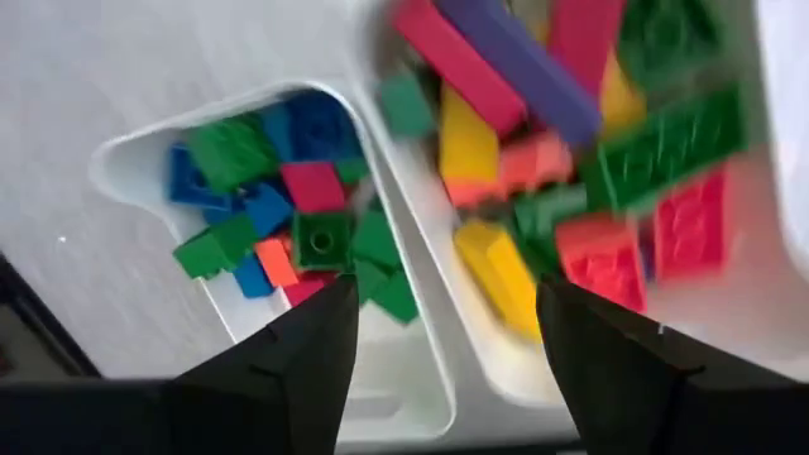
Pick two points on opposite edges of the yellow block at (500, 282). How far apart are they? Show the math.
Physical span ~ 2.4 cm
Edges: (485, 293), (524, 267)
Span in pixels = sqrt((524 - 485)**2 + (293 - 267)**2) = 47 px
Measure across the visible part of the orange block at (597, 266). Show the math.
Physical span ~ 3.4 cm
Edges: (565, 271), (639, 260)
Span in pixels = sqrt((639 - 565)**2 + (271 - 260)**2) = 75 px
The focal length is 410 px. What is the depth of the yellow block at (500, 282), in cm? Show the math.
Distance = focal length * physical span / span in pixels = 410 * 2.4 / 47 = 20.9 cm
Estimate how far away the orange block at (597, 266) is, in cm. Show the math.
Distance = focal length * physical span / span in pixels = 410 * 3.4 / 75 = 18.6 cm
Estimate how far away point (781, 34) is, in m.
0.185
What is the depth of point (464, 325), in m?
0.187
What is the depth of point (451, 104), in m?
0.180
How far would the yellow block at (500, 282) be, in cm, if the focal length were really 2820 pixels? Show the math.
Distance = focal length * physical span / span in pixels = 2820 * 2.4 / 47 = 144.0 cm
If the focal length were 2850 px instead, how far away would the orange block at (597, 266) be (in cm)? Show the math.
Distance = focal length * physical span / span in pixels = 2850 * 3.4 / 75 = 129.2 cm
